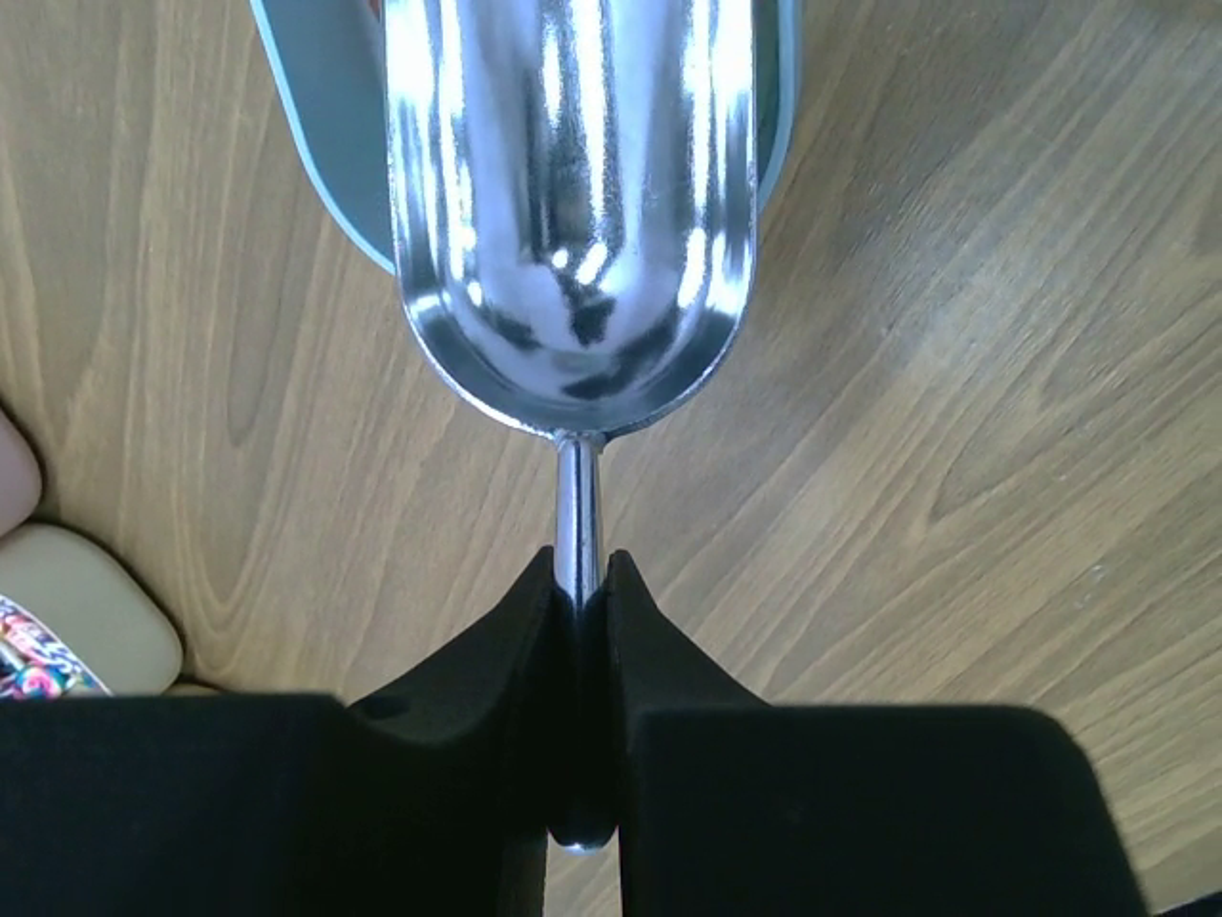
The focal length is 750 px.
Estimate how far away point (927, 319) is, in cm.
18.6
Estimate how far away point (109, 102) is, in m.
0.209
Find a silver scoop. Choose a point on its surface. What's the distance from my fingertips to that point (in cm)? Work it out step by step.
Where the fingertips would meet: at (583, 562), depth ≈ 14.9 cm
Silver scoop: at (569, 138), depth ≈ 11.2 cm
Ahead = object depth − fingertip depth = 11.2 − 14.9 = -3.7 cm
Right of the fingertips ≈ -0.1 cm
Down from the fingertips ≈ -6.8 cm
Distance = √(ahead² + right² + down²) = √((-3.7)² + (-0.1)² + (-6.8)²) = 7.7 cm
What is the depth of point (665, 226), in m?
0.117
